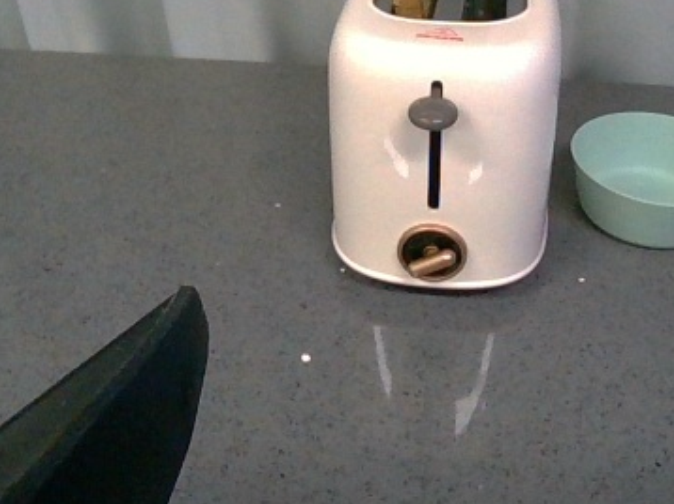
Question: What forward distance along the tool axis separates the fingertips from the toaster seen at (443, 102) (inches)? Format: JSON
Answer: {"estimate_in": 10}

